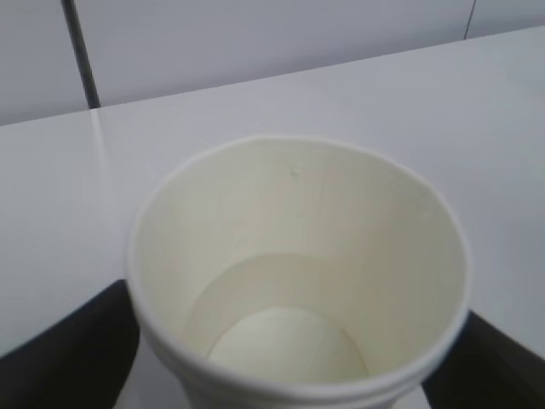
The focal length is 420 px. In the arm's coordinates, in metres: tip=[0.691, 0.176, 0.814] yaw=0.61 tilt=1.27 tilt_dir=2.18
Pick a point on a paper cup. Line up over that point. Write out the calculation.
Paper cup: pixel (275, 304)
Spot straight below the gripper: (279, 383)
Gap right in the picture ≈ -0.002 m
Gap up in the picture ≈ 0.029 m
Picture right, in the arm's axes = (cos(yaw), sin(yaw)) = (cos(0.61), sin(0.61)) = (0.820, 0.573)
Picture up, in the arm's axes = (-sin(yaw), cos(yaw)) = (-0.573, 0.820)
Move = gap right × picture right + gap up × picture up = -0.002 × (0.820, 0.573) + 0.029 × (-0.573, 0.820) = (-0.018, 0.023) m
Goal = tip + move = (0.691, 0.176) + (-0.018, 0.023) = (0.673, 0.199) m
Distance to move = √((-0.018)² + 0.023²) = 0.029 m
Lined up to begin with (within 0.02 m)? 0.029 ≥ 0.02, so no
